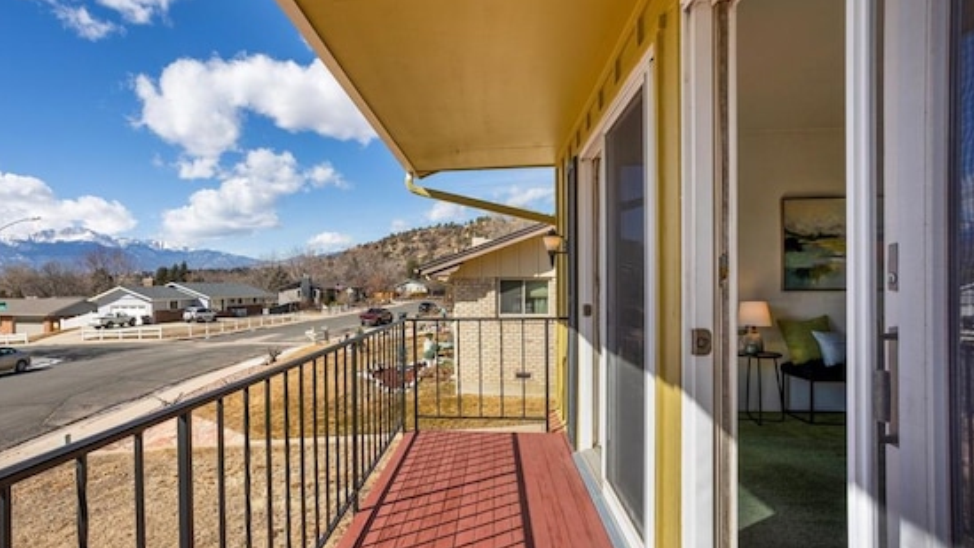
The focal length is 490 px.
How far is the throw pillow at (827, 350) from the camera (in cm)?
327.5
